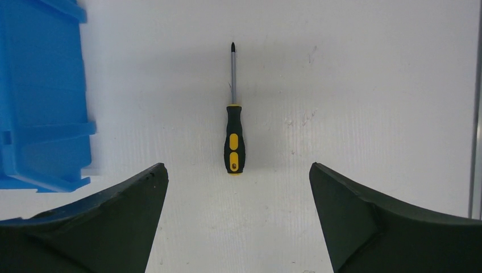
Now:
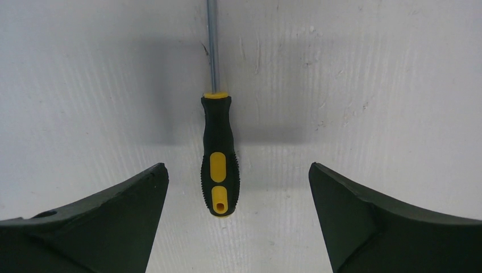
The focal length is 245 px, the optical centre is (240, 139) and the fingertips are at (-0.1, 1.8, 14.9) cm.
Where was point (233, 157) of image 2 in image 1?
[242, 138]
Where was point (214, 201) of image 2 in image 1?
[230, 162]
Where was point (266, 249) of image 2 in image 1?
[262, 211]
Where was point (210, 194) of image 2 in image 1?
[228, 157]
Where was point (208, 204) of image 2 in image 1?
[226, 164]
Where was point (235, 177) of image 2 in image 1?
[242, 150]
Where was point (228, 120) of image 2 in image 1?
[239, 118]
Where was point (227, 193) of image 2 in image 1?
[238, 158]
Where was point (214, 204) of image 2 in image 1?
[230, 164]
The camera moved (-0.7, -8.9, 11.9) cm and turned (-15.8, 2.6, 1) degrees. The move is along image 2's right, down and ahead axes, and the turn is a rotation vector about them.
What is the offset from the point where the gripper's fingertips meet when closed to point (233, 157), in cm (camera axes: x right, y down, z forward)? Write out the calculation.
Same point in image 1: (242, 138)
Lens distortion: small
Corrected for the turn = (242, 138) rotated by (15.8, -2.6, -1) degrees = (230, 69)
Parallax in y = 69 - 157 = -88 px
Pixels from centre = 69 - 139 = -70 px
Depth = (focal length * move down - pixels from centre * move ahead) / parallax = (245 * (-8.9) - (-70) * 11.9) / (-88) = (-2180.5 - (-833)) / (-88) = -1347.5 / (-88) = 15.3 cm
Right of the camera = (x - centre x) * depth / focal length = (233 - 240) * 15.3 / 245 = -0.4 cm
Down from the camera = (y - centre y) * depth / focal length = (157 - 139) * 15.3 / 245 = 1.1 cm
From the fingertips = (right, down, depth) - fingertips = (-0.4, 1.1, 15.3) - (-0.1, 1.8, 14.9) = (-0.3, -0.7, 0.4) cm
Between the fingers? maybe
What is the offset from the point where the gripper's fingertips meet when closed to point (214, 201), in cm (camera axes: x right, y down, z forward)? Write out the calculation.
Same point in image 1: (230, 162)
Lens distortion: small
Corrected for the turn = (230, 162) rotated by (15.8, -2.6, -1) degrees = (218, 94)
Parallax in y = 94 - 201 = -107 px
Pixels from centre = 94 - 139 = -45 px
Depth = (focal length * move down - pixels from centre * move ahead) / parallax = (245 * (-8.9) - (-45) * 11.9) / (-107) = (-2180.5 - (-535.5)) / (-107) = -1645 / (-107) = 15.4 cm
Right of the camera = (x - centre x) * depth / focal length = (214 - 240) * 15.4 / 245 = -1.6 cm
Down from the camera = (y - centre y) * depth / focal length = (201 - 139) * 15.4 / 245 = 3.9 cm
From the fingertips = (right, down, depth) - fingertips = (-1.6, 3.9, 15.4) - (-0.1, 1.8, 14.9) = (-1.5, 2.1, 0.5) cm
Between the fingers? maybe
